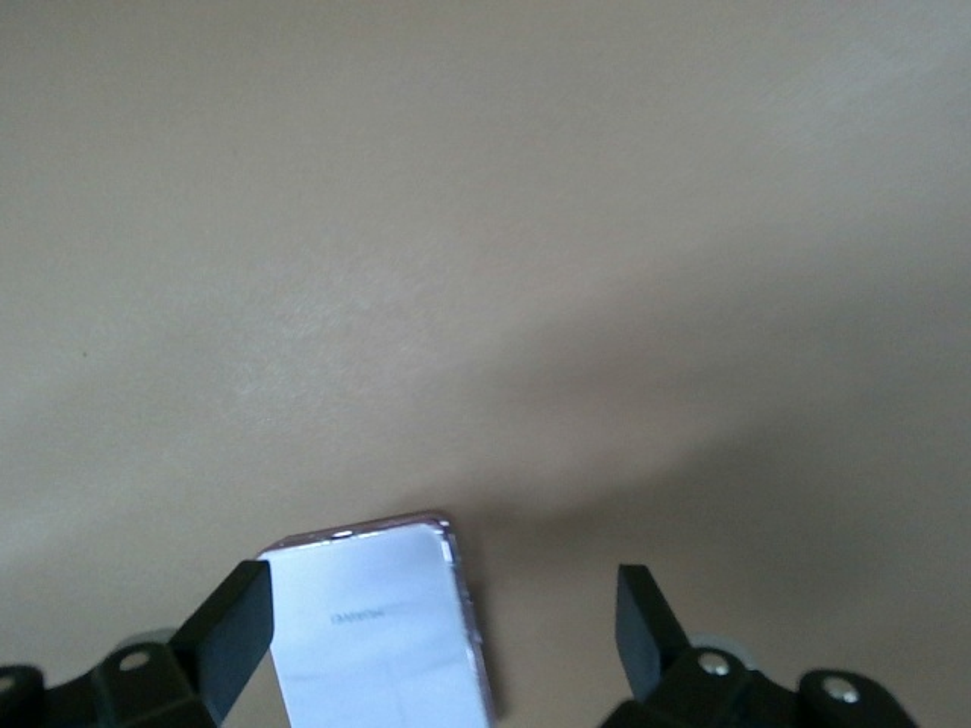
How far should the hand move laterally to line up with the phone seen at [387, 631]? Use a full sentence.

The TCP must translate sideways to align with the phone seen at [387, 631], by 2.5 centimeters to the left.

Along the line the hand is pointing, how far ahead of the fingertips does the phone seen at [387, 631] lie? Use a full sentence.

Ignoring sideways offset, the phone seen at [387, 631] is ahead of the fingertips along the gripper's pointing direction by 4.1 centimeters.

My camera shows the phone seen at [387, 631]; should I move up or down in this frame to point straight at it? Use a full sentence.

Per the wrist feed, pointing the jaws at the phone seen at [387, 631] needs a move down.

